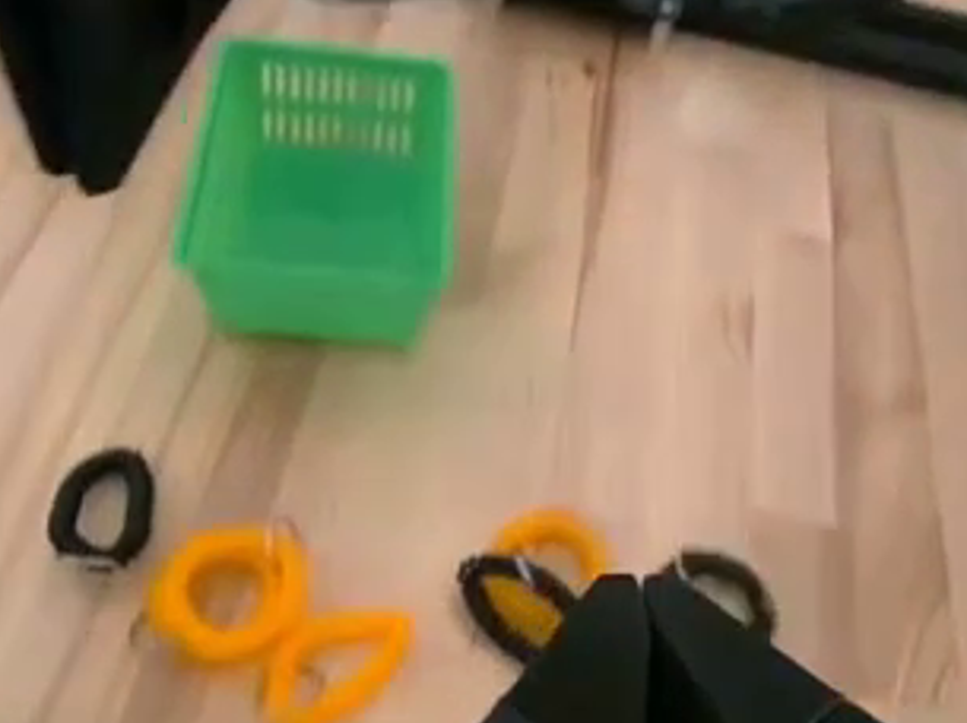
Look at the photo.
**Question:** If the black spring keychain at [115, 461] were picked up and set down at the green bin at [321, 198], which way would it have moved across the image: left or right?
**Answer:** right

**Question:** Which direction in the image, down or up, should the black spring keychain be moved toward the green bin at [321, 198]?
**Answer:** up

**Question:** Is the measured width of the black spring keychain above 0.048 m?
**Answer:** No

